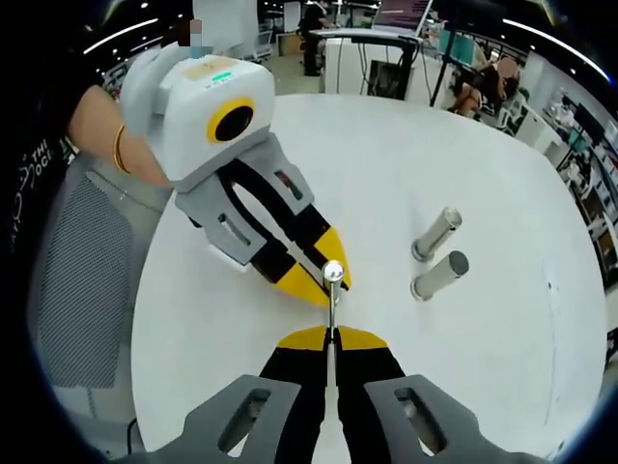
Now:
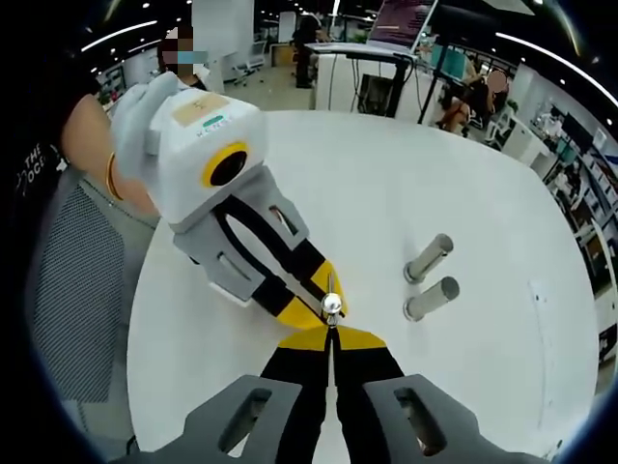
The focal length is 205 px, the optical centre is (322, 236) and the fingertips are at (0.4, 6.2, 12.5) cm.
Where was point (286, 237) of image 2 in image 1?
[290, 201]
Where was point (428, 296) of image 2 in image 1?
[436, 275]
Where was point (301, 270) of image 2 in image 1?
[304, 236]
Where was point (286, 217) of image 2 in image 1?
[291, 181]
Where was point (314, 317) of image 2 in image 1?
[316, 287]
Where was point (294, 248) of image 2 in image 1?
[297, 213]
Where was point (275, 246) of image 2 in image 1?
[279, 210]
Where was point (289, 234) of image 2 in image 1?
[293, 199]
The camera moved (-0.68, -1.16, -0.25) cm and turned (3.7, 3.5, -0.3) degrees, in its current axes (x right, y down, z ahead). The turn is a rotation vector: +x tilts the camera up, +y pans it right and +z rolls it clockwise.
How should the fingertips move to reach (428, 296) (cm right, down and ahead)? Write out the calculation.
Match in image 1: (436, 275)
Lens distortion: too large to triangulate
Depth: about 14.7 cm
Right of the camera: about 8.7 cm
Down from the camera: about 4.9 cm
From the fingertips = (right, down, depth) - fingertips = (8.7, 4.9, 14.7) - (0.4, 6.2, 12.5) = (8.3, -1.3, 2.2) cm
If I closed now, would that point be between the fingertips? no
